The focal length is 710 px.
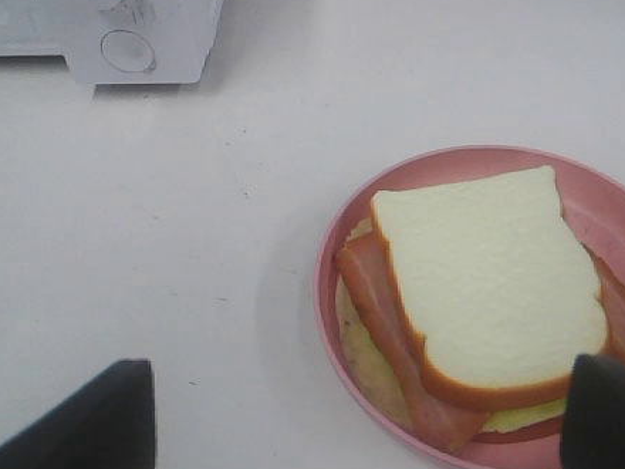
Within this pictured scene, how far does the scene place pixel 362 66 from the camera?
0.56 m

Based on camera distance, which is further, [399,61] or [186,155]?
[399,61]

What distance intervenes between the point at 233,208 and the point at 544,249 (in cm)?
20.3

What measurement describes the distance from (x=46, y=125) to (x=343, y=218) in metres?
0.25

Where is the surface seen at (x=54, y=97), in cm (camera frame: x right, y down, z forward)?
(-19.4, -10.4, 55.3)

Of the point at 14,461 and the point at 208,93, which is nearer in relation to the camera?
the point at 14,461

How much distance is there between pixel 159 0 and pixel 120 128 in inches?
3.99

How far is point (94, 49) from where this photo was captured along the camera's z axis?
507mm

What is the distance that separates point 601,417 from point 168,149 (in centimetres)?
43.9

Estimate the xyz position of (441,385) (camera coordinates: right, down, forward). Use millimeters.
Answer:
(62, 73, 340)

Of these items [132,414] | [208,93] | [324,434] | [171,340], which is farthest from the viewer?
[208,93]

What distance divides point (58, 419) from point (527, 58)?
1.712ft

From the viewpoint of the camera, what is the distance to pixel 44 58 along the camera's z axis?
58.3 centimetres

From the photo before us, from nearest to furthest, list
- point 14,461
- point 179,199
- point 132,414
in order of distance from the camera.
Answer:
point 14,461, point 132,414, point 179,199

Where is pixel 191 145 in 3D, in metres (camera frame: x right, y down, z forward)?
(-0.086, -0.063, 0.509)

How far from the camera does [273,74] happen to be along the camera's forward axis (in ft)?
1.82

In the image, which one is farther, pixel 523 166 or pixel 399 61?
pixel 399 61

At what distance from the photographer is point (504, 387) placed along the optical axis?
330 millimetres

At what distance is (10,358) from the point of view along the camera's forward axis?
1.352ft

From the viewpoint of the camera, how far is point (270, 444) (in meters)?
0.37

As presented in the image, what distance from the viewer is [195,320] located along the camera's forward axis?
1.370ft

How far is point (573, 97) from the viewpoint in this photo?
51.8 centimetres

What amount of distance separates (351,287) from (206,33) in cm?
24.7
